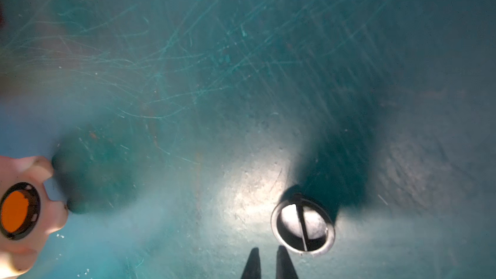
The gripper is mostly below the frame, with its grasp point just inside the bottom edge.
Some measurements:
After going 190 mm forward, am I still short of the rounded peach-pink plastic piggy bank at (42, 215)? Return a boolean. False
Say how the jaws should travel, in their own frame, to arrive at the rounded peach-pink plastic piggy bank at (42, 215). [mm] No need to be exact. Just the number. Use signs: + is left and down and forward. (207, 45, 77)
